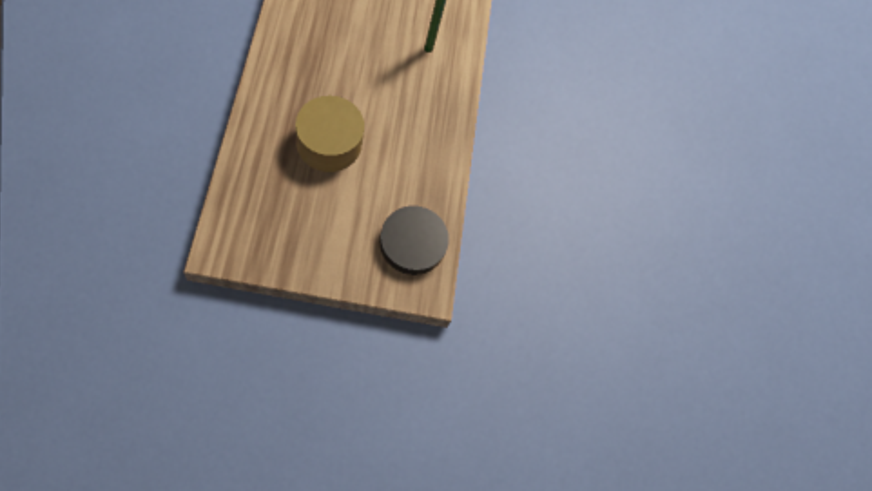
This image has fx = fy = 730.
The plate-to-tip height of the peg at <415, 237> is 7 mm.
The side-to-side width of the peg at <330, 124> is 31 mm.
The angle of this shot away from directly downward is 23°.
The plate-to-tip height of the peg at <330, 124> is 17 mm.
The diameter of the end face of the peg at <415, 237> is 30 mm.
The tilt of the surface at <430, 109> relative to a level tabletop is 0°.
